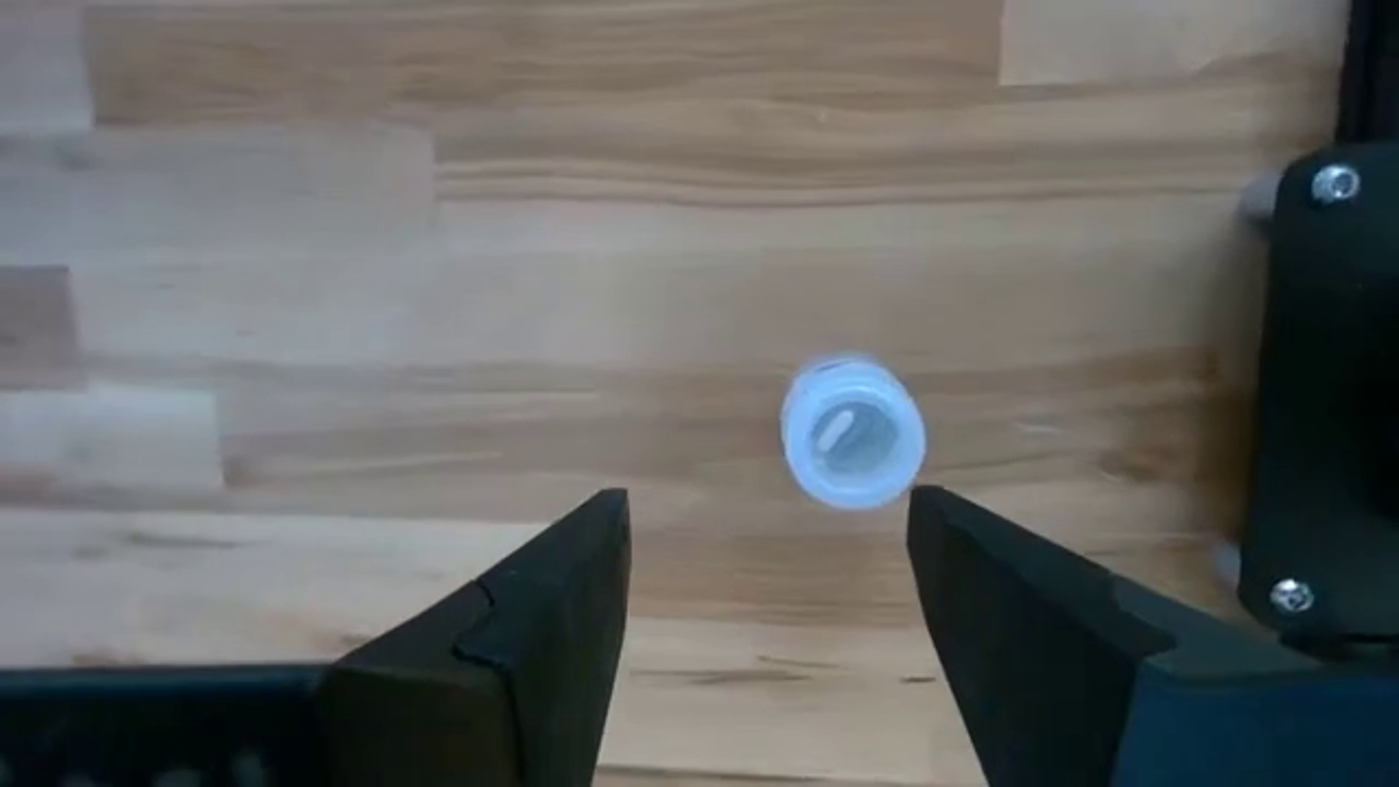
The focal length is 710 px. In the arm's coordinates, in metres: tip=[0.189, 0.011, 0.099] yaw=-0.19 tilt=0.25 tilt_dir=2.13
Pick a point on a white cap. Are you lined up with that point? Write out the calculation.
White cap: at (853, 418)
Where the gripper would land: (799, 432)
Gap right in the image ≈ 0.013 m
Gap up in the image ≈ 0.003 m
Image right, in the arm's axes = (cos(yaw), sin(yaw)) = (cos(-0.19), sin(-0.19)) = (0.982, -0.189)
Image up, in the arm's axes = (-sin(yaw), cos(yaw)) = (0.189, 0.982)
Move = gap right * image right + gap up * image up = 0.013 * (0.982, -0.189) + 0.003 * (0.189, 0.982) = (0.013, 0.000) m
New position = tip + move = (0.189, 0.011) + (0.013, 0.000) = (0.202, 0.011) m
Distance to move = sqrt(0.013^2 + 0.000^2) = 0.013 m
Lined up (within 0.02 m)? 0.013 < 0.02, so yes
